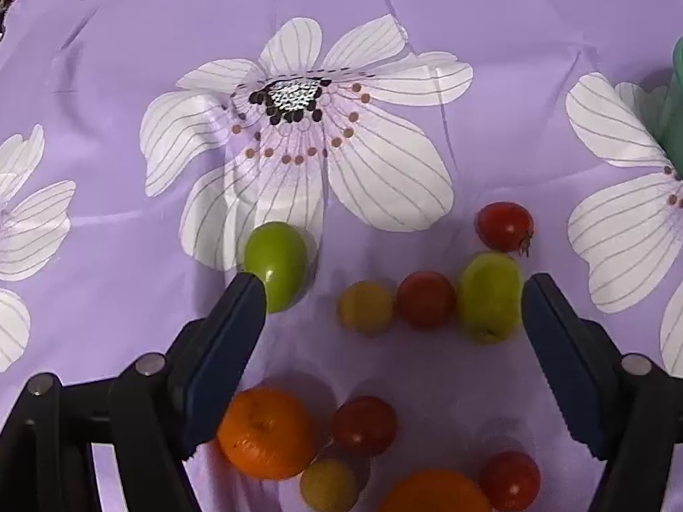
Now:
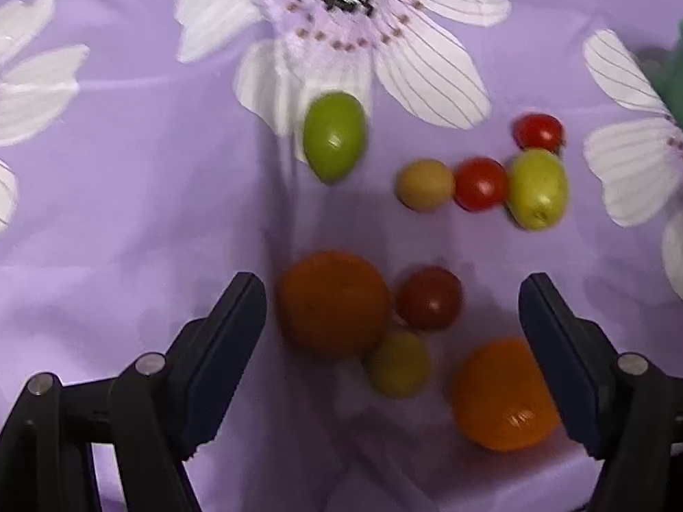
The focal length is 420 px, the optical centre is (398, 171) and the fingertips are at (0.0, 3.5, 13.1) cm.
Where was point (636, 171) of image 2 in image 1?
[628, 243]
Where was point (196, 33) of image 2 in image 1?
[156, 165]
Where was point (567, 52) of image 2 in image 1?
[547, 111]
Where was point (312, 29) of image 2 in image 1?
[260, 147]
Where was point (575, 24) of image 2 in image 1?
[556, 73]
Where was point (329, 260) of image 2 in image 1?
[252, 401]
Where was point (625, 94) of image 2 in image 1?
[616, 150]
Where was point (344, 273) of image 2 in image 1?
[263, 412]
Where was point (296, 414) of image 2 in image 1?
out of view
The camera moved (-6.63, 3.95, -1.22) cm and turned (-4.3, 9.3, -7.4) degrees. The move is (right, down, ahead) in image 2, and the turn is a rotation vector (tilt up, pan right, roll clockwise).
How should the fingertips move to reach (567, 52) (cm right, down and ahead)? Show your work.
Same point in image 1: (547, 111)
Lens distortion: too large to triangulate
Depth by eye ~ 28.8 cm
Right of the camera ~ 12.7 cm
Down from the camera ~ -8.9 cm
Offset = (right, down, depth) - fingertips = (12.7, -8.9, 28.8) - (0.0, 3.5, 13.1) = (12.7, -12.4, 15.7) cm
Would the fingertips close on that exact spot? no
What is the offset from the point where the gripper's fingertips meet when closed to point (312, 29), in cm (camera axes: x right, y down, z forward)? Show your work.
Same point in image 1: (260, 147)
Lens distortion: small
With the camera's turn undone = (260, 147) rotated by (4.3, -9.3, 7.4) degrees = (185, 89)
Disparity in x = 185 - 312 = -127 px
Pixels from centre = 185 - 398 = -213 px
Depth = (focal length * move right - pixels from centre * move ahead) / disparity = (420 * (-6.63) - (-213) * (-1.22)) / (-127) = (-2784.6 - 259.86) / (-127) = -3044.46 / (-127) = 24.0 cm
Right of the camera ~ -5.1 cm
Down from the camera ~ -8.5 cm
Offset = (right, down, depth) - fingertips = (-5.1, -8.5, 24.0) - (0.0, 3.5, 13.1) = (-5.1, -12.0, 10.9) cm
Would the fingertips close on that exact spot? no
